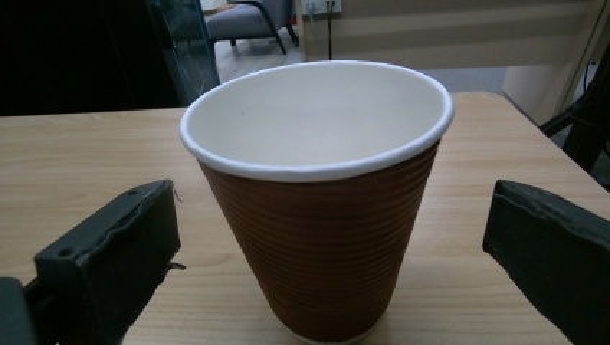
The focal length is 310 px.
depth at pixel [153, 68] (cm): 135.9
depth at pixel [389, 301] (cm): 14.7
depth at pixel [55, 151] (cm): 34.7
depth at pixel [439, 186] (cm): 23.2
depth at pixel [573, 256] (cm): 6.3
